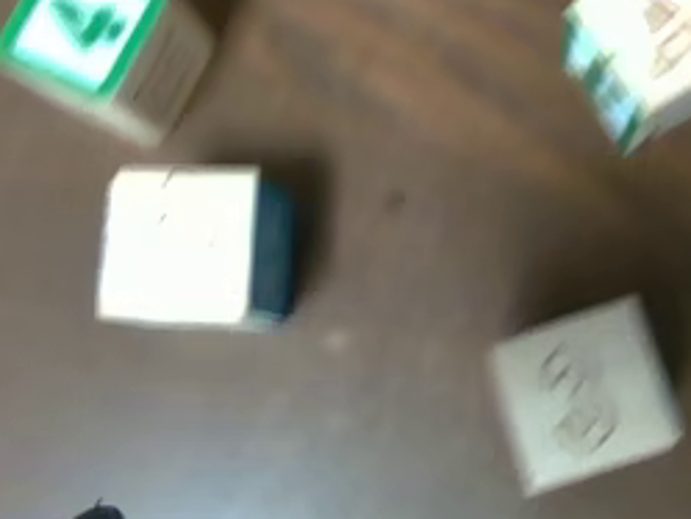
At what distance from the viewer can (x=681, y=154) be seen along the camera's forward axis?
0.203 meters

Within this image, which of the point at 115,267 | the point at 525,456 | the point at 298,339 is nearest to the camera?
the point at 525,456

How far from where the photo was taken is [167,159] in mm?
227

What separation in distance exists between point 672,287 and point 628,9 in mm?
64

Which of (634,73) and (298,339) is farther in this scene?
(298,339)

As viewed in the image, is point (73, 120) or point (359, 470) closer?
point (359, 470)

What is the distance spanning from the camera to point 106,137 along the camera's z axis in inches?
9.07

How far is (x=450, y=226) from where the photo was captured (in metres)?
0.211

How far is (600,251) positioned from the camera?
0.203 metres

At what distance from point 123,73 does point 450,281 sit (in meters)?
0.084

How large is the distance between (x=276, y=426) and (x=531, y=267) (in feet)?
0.226

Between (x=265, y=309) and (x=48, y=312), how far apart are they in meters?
0.060

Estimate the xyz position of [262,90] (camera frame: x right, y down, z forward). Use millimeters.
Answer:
(-19, -41, 225)

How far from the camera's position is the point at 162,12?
0.664 ft

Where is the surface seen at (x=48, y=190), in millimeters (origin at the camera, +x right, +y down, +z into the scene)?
(-70, -17, 231)

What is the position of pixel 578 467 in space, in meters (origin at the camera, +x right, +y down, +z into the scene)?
(0.045, 0.040, 0.169)

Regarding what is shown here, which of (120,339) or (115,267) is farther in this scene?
(120,339)

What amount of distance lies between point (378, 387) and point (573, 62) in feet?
0.286

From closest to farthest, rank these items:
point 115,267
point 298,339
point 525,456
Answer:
point 525,456 < point 115,267 < point 298,339

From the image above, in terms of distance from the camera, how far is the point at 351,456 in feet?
0.679

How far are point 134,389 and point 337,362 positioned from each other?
4.8 centimetres

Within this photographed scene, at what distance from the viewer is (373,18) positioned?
0.223m

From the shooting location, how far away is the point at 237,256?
18.8 cm
